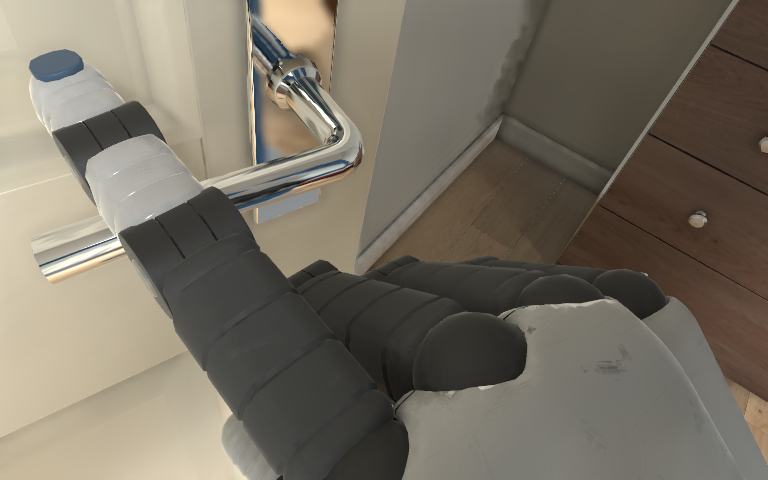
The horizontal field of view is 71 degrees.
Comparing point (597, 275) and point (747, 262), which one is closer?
point (597, 275)

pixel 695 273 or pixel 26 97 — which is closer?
pixel 26 97

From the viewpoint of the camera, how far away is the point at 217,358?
0.327ft

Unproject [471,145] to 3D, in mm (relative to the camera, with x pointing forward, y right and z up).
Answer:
(1672, 273, 295)

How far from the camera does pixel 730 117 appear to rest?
1004 mm

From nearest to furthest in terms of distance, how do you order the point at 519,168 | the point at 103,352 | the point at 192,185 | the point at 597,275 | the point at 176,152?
the point at 192,185
the point at 597,275
the point at 176,152
the point at 103,352
the point at 519,168

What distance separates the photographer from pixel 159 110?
0.750 ft

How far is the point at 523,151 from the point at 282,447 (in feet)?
6.05

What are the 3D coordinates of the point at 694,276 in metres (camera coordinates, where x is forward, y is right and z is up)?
(1.247, 0.723, -0.085)

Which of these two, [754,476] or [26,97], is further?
[26,97]

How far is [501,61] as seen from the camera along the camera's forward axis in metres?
1.46

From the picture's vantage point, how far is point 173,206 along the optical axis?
4.57 inches

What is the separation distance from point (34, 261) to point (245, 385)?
7.55 inches

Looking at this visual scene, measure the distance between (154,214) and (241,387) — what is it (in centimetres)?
4.3

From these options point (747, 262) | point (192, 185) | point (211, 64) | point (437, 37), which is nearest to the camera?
point (192, 185)

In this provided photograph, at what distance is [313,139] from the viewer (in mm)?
276

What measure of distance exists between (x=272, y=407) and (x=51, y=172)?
172 mm

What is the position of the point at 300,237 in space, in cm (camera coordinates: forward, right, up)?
(34.5, -5.4, 0.2)

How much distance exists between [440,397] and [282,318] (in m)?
0.03

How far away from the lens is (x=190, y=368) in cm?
40.6

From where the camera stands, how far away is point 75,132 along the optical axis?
0.12 m

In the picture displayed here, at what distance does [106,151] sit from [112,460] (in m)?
0.40

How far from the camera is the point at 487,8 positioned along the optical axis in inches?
44.73
